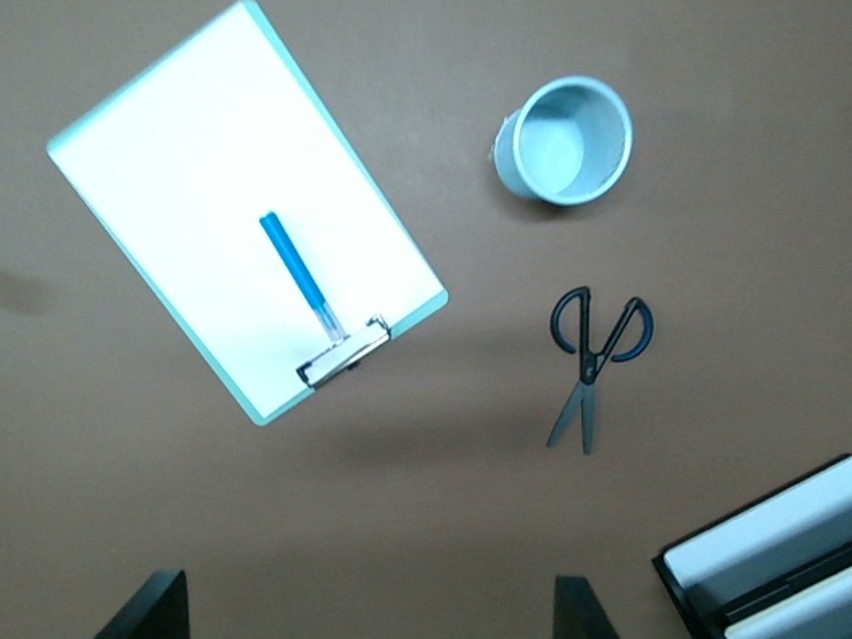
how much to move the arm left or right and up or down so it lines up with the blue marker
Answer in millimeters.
left 96 mm, then up 94 mm
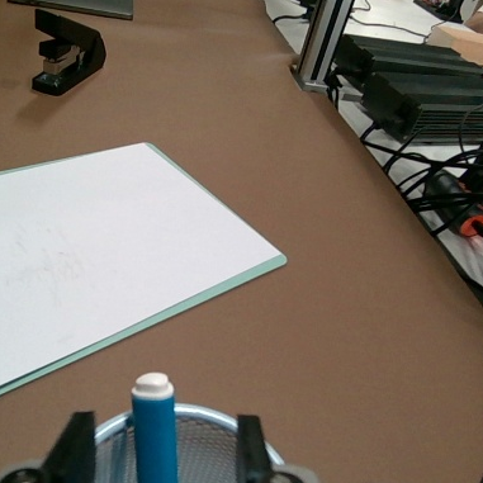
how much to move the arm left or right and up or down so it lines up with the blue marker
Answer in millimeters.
left 3 mm, then down 8 mm
